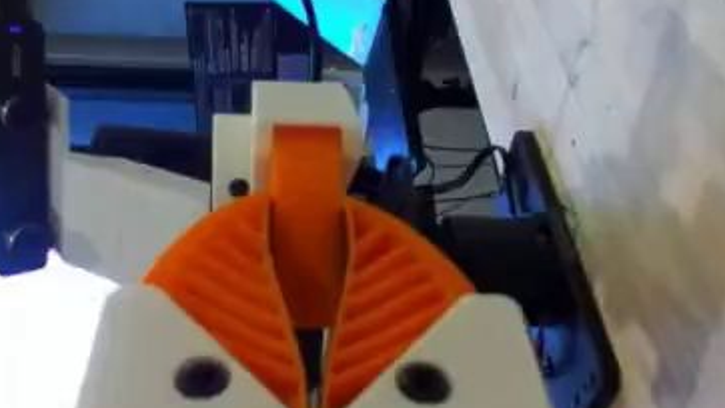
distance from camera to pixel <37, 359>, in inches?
About 93.1 inches.
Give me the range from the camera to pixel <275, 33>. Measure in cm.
Roughly 189.9 centimeters.
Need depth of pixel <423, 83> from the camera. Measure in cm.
Maybe 114.0 centimeters.
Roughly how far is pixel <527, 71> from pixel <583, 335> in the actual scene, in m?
Approximately 0.203 meters.
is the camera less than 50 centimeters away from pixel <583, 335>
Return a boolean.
True
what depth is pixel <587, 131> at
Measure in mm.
Roughly 420 millimeters from the viewpoint.
